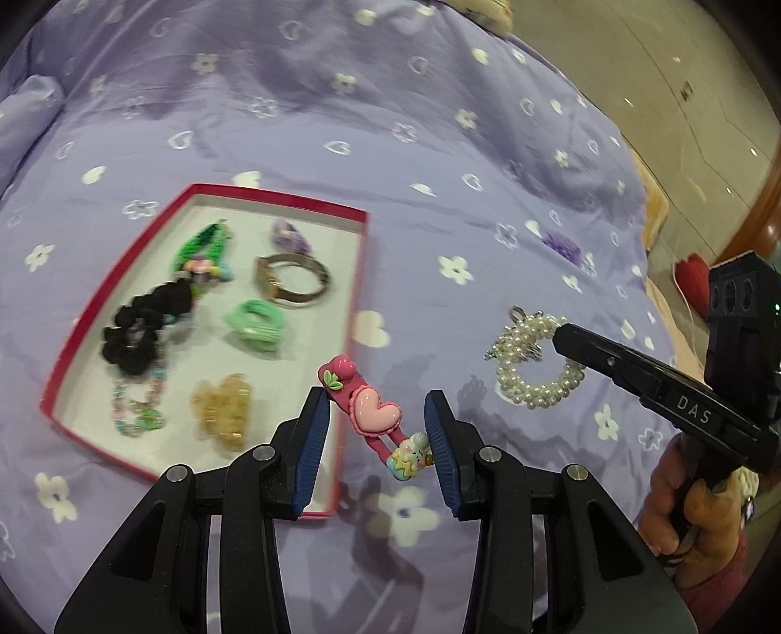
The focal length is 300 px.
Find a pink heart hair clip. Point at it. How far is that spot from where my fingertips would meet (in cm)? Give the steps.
Where the fingertips would meet: pixel (376, 399), depth: about 13.1 cm
Pink heart hair clip: pixel (375, 419), depth: about 10.9 cm
Forward = object depth - fingertip depth = 10.9 - 13.1 = -2.2 cm
Right of the fingertips: about 0.0 cm
Down from the fingertips: about 0.2 cm
Total distance = sqrt(forward^2 + right^2 + down^2) = sqrt((-2.2)^2 + 0.0^2 + 0.2^2) = 2.2 cm
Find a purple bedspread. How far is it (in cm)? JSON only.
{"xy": [500, 190], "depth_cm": 50.2}
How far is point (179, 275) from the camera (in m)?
0.21
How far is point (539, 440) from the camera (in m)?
0.22
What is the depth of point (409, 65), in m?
0.40
